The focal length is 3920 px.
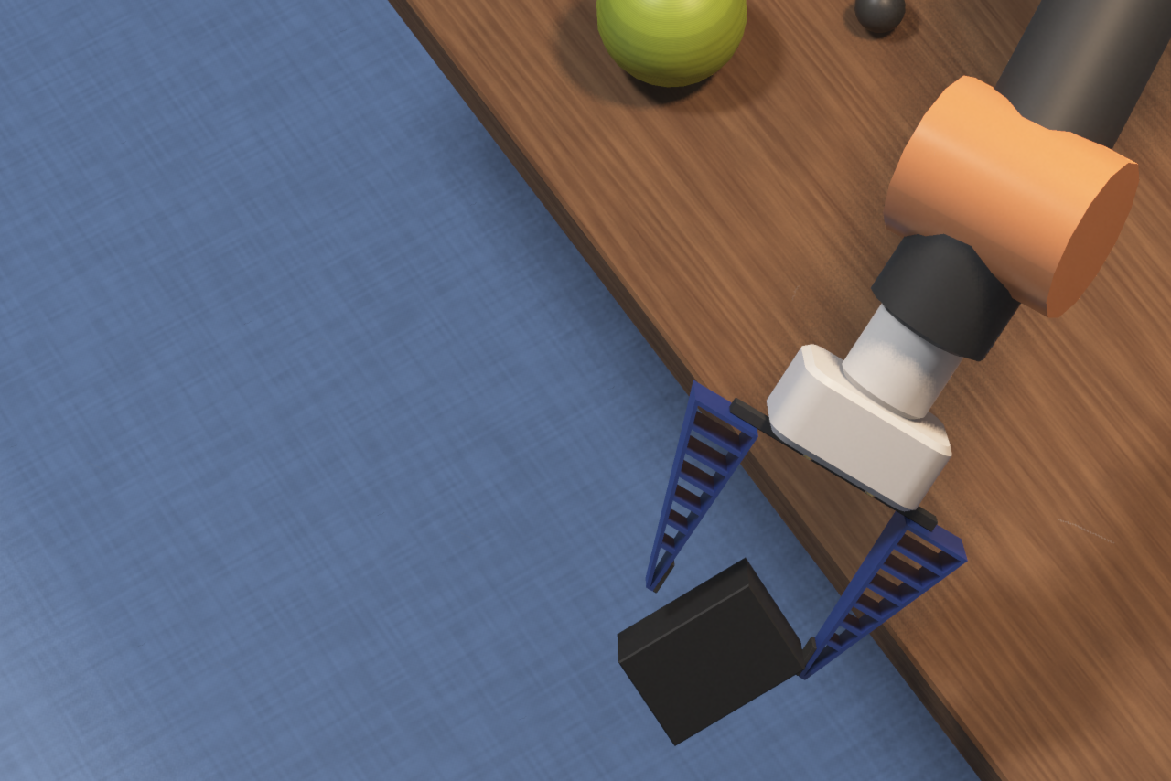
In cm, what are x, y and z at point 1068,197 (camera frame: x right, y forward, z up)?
(21.3, 173.3, 8.6)

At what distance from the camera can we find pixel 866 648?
2.665 meters

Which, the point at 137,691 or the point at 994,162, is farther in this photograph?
the point at 137,691

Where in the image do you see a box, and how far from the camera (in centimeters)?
(710,651), 182.0 centimeters

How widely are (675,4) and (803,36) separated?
103 millimetres

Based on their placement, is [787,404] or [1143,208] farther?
[1143,208]

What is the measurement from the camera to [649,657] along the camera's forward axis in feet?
5.973

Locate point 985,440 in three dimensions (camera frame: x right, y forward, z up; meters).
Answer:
(0.203, 1.992, -0.025)

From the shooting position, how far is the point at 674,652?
1820 mm

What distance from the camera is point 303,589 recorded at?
2.704m

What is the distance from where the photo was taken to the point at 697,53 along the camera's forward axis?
206.7 cm

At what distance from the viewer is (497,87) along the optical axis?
211.9 cm

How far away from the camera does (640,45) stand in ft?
6.777

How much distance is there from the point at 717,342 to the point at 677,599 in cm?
21.6

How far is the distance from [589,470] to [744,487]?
0.358 feet

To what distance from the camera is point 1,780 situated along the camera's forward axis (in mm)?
2633

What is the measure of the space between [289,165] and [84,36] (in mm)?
202

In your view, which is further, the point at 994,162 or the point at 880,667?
the point at 880,667
